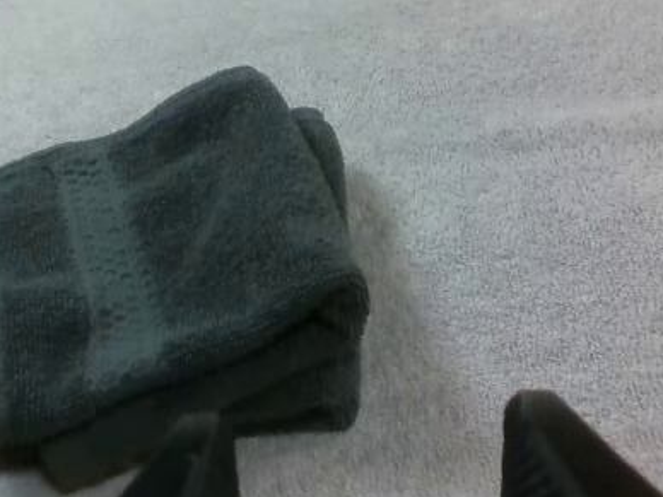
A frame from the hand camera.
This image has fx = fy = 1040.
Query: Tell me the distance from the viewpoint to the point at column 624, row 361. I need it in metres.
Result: 0.358 metres.
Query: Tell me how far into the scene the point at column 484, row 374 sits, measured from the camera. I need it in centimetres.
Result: 36.5 centimetres.
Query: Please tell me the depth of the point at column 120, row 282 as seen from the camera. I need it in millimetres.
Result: 388 millimetres.
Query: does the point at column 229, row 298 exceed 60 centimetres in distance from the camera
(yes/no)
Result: No.
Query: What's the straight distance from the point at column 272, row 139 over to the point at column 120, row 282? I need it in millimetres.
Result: 79 millimetres.
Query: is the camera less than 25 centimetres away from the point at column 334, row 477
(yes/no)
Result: No.
